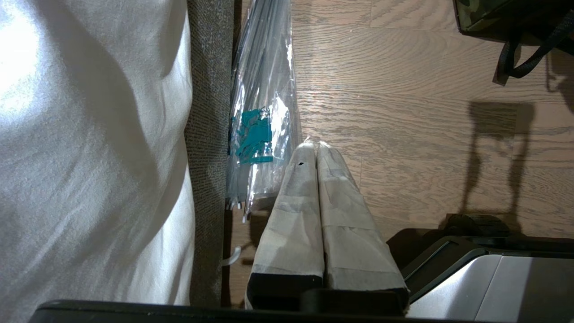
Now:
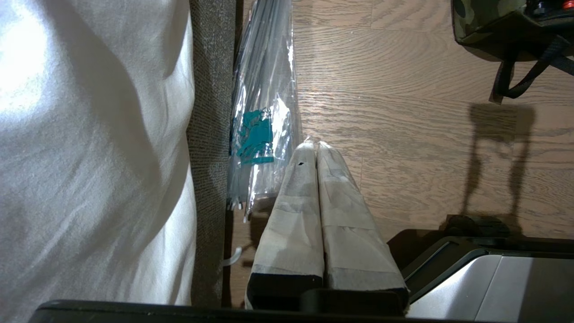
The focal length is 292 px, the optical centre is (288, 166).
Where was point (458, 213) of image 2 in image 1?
[458, 212]
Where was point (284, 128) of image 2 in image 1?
[283, 127]
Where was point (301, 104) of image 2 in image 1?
[300, 103]
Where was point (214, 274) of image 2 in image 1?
[213, 274]
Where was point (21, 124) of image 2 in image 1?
[12, 127]
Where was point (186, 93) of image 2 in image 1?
[184, 93]
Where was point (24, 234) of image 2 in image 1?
[17, 239]
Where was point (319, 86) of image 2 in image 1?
[318, 85]
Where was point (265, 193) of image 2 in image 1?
[264, 192]
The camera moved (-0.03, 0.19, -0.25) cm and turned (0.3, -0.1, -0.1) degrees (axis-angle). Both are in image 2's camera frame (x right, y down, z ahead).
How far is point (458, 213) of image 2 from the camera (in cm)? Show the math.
In image 1: (458, 212)
Lens distortion: small
Without the rotation = (458, 212) rotated by (-0.3, 0.1, 0.1) degrees = (459, 214)
Parallax in x = 459 - 458 = 1 px, too small to triangulate
Depth ≈ 61.6 cm
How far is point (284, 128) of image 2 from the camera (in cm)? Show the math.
In image 1: (283, 127)
Lens distortion: small
Without the rotation = (283, 127) rotated by (-0.3, 0.1, 0.1) degrees = (284, 129)
Parallax in y = 129 - 128 = 1 px, too small to triangulate
Depth ≈ 52.9 cm
